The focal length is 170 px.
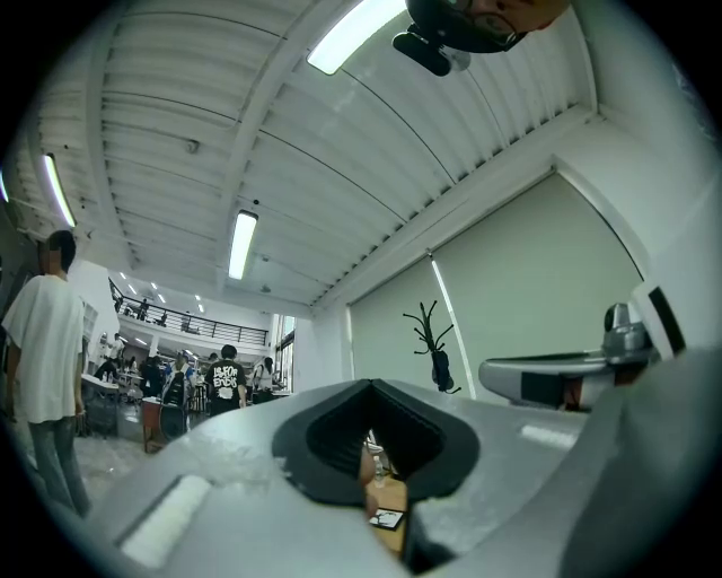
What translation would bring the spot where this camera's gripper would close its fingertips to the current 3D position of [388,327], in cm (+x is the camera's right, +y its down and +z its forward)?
(27.1, 43.4, 211.1)

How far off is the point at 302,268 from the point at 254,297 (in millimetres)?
1351

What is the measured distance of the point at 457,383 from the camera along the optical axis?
1.38 meters

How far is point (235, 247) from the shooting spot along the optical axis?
59.30 inches

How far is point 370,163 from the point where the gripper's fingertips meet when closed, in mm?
1701

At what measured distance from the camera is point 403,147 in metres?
1.20

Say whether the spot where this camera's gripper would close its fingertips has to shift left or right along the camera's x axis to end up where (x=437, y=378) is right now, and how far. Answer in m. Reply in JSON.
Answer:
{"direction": "right", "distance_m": 0.473}

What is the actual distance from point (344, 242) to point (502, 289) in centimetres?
184.2

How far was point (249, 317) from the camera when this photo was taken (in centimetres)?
549.9

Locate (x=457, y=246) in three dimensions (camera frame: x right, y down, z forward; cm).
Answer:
(98.6, -49.1, 171.5)

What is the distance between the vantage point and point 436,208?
169.8 cm

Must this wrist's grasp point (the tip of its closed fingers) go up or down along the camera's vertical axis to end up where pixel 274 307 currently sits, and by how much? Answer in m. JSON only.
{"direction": "down", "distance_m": 0.277}

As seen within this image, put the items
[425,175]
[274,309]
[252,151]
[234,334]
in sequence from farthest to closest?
[234,334] → [274,309] → [425,175] → [252,151]

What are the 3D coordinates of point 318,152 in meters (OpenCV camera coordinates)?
(-0.412, -1.168, 1.176)

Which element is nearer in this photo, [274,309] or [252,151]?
[252,151]

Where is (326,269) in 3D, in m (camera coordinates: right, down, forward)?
(-0.639, -0.344, 2.601)

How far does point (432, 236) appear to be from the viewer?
1.85 m

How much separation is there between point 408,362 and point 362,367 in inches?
33.31

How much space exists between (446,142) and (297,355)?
186.51 inches

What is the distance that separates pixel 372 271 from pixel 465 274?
4.140 ft

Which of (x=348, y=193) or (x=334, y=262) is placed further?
(x=334, y=262)

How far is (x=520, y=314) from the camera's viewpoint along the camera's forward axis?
112.3 centimetres

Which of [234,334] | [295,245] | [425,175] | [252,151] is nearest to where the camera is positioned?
[252,151]

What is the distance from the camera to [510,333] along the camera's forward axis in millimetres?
1154

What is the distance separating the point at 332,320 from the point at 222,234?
214.0 cm

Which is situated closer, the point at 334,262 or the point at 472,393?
the point at 472,393

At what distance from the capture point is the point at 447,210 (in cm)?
161.5
